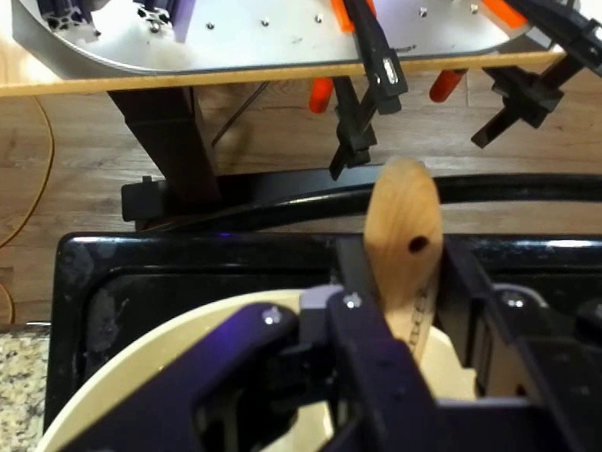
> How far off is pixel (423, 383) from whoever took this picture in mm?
92 mm.
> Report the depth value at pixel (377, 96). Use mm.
398 mm.
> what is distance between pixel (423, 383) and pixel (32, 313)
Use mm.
1306 mm.
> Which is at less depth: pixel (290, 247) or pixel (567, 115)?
Pixel (290, 247).
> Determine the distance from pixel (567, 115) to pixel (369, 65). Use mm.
1233 mm.
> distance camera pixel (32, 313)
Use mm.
1236 mm.
